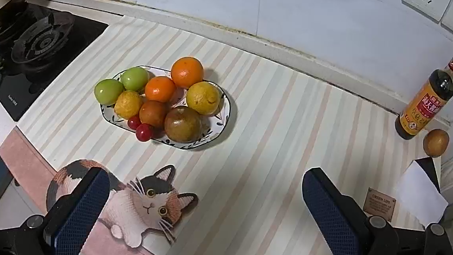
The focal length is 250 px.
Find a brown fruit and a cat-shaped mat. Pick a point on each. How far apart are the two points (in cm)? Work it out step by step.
Brown fruit: at (183, 124), depth: about 40.8 cm
Cat-shaped mat: at (136, 200), depth: about 39.4 cm
Difference across the image: about 15.9 cm
Depth difference = 40.8 - 39.4 = 1.4 cm
Straight-line distance = sqrt(difference across the image^2 + depth difference^2) = sqrt(15.9^2 + 1.4^2) = 16.0 cm
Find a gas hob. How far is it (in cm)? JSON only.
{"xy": [33, 53], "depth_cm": 62.4}
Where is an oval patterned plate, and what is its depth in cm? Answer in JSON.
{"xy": [225, 123], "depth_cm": 44.1}
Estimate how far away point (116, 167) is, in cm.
43.3
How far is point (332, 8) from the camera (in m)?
0.392
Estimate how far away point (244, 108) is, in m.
0.492
